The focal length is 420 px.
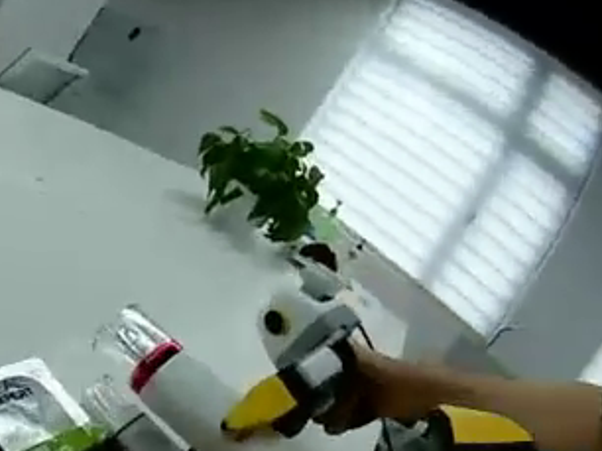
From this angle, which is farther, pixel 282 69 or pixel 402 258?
pixel 282 69

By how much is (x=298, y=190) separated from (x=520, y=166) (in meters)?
1.963

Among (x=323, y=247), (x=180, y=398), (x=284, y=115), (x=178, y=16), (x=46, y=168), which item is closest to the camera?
(x=180, y=398)

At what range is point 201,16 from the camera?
9.691 feet

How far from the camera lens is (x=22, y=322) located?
27.4 cm

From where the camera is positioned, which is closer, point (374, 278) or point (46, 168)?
point (46, 168)

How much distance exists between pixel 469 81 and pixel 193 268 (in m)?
2.490

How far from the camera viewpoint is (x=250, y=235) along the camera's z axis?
1.289m

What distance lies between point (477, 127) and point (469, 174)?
1.041ft

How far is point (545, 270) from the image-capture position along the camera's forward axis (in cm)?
229.8

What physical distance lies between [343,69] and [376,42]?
1.074 ft

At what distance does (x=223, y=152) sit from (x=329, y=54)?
194.7 cm

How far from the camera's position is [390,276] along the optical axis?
8.166 feet

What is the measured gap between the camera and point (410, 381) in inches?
12.99

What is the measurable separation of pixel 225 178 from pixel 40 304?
2.566 feet

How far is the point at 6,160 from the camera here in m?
0.514

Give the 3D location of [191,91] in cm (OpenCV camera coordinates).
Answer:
(-77.9, -100.1, 290.1)

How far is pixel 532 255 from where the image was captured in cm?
233.0

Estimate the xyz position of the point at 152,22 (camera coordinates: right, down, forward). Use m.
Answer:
(-1.166, -1.725, 3.040)

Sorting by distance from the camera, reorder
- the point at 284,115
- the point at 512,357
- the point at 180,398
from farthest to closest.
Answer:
the point at 284,115 → the point at 512,357 → the point at 180,398

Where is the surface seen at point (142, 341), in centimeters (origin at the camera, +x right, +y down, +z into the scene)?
(-10.0, 7.6, 24.8)

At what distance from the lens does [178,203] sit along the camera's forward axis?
3.368ft

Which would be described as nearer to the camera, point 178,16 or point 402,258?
point 402,258
